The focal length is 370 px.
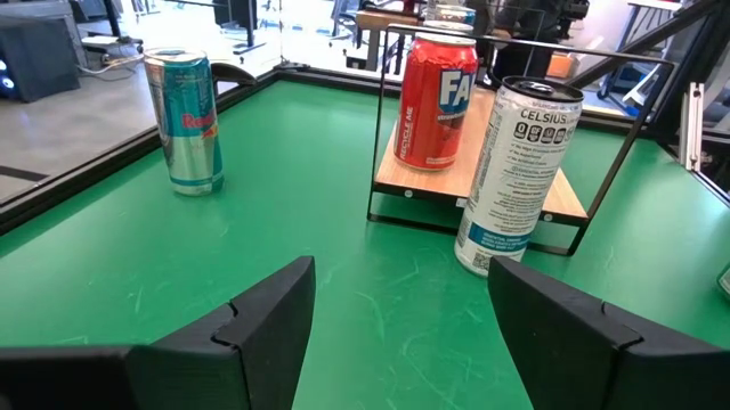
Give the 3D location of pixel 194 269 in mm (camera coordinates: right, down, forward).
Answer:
(-137, 48, 290)

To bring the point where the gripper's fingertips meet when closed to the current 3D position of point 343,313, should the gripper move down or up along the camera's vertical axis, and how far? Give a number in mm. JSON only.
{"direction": "down", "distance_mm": 58}

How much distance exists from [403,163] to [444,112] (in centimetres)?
6.8

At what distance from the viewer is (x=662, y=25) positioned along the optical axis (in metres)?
0.591

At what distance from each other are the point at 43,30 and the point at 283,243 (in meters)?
3.157

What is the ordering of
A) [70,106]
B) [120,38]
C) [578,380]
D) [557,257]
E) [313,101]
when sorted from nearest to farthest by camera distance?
1. [578,380]
2. [557,257]
3. [313,101]
4. [70,106]
5. [120,38]

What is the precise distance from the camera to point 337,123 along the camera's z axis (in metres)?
0.581

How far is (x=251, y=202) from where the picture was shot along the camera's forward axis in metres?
0.377

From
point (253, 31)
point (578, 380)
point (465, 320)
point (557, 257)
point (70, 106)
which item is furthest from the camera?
point (253, 31)

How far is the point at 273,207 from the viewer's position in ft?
1.224

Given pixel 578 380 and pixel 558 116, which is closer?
pixel 578 380

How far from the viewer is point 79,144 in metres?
1.980

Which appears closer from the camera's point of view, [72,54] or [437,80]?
[437,80]

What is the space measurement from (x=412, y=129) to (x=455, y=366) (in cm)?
21.0

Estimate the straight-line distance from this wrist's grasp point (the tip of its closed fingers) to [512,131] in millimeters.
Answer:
177

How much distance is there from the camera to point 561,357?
0.073 m

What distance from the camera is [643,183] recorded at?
0.518m

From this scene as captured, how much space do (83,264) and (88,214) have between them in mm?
72

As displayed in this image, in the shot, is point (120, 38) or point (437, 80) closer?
point (437, 80)

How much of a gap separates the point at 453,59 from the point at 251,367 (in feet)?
0.991

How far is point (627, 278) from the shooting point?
0.340 m

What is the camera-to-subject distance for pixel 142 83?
293.4 cm

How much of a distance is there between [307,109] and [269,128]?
0.102 metres

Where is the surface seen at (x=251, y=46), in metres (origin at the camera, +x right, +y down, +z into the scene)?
(-1.275, -1.775, 4.004)

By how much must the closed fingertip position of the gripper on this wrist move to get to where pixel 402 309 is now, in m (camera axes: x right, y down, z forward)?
(0.015, 0.057, 0.169)

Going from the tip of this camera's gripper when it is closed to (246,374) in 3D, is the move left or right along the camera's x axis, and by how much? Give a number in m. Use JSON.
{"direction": "left", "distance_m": 0.030}

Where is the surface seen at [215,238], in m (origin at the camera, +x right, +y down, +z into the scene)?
(-0.135, 0.027, 0.325)
